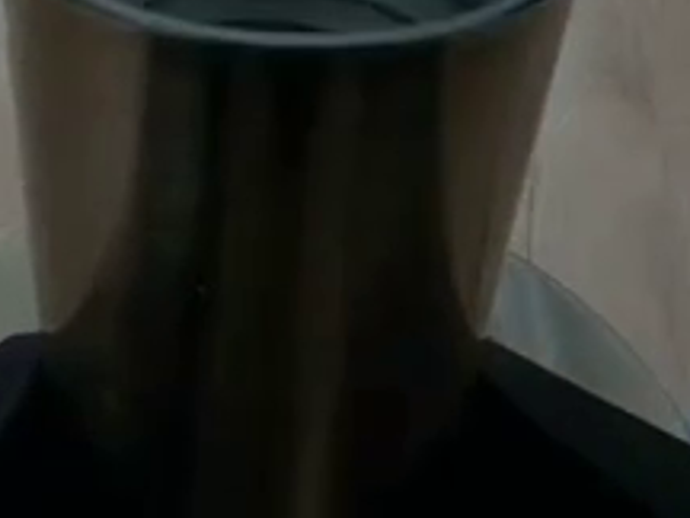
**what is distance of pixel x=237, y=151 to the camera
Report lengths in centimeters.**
7.0

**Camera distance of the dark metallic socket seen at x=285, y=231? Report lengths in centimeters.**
7.4

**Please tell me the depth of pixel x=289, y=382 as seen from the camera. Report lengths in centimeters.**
8.3

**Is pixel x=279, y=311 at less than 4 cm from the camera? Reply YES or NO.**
NO.

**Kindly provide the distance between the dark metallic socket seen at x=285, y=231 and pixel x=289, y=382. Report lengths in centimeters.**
1.5

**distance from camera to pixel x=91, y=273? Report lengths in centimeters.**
8.0

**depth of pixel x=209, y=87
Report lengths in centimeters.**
6.6

